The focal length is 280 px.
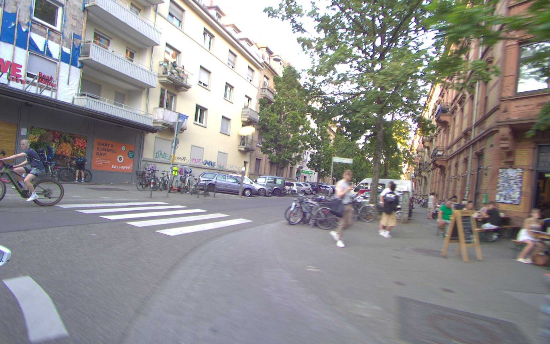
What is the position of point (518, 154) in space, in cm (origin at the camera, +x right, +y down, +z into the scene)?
(988, -99, 1151)

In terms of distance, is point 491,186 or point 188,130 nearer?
point 491,186

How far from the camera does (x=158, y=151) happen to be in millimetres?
20772

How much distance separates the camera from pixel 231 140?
97.0 feet

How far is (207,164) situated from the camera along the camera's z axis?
26311mm

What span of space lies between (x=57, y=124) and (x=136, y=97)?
5.75m

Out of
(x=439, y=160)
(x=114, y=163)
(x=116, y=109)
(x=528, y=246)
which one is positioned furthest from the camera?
(x=439, y=160)

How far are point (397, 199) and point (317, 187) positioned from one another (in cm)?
3576

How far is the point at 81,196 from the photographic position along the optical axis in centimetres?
1051

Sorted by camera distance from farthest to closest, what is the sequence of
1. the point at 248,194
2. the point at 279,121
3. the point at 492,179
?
the point at 279,121, the point at 248,194, the point at 492,179

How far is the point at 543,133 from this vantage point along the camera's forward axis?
35.8 ft

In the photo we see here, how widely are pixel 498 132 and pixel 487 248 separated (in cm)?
620

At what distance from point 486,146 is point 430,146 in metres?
23.9

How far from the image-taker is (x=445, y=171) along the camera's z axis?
25.0 m

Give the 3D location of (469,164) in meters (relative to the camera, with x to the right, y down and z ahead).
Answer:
(11.13, -0.83, 16.28)

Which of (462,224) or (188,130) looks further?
(188,130)

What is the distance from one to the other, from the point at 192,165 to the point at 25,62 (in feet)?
41.6

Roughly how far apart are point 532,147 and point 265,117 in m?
20.7

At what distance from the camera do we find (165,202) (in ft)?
38.4

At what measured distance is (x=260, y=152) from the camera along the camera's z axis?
118ft

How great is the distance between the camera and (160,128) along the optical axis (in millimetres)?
18153

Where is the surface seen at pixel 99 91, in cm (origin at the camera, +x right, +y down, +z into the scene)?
(-1105, -535, 1772)

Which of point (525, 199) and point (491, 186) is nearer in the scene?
point (525, 199)
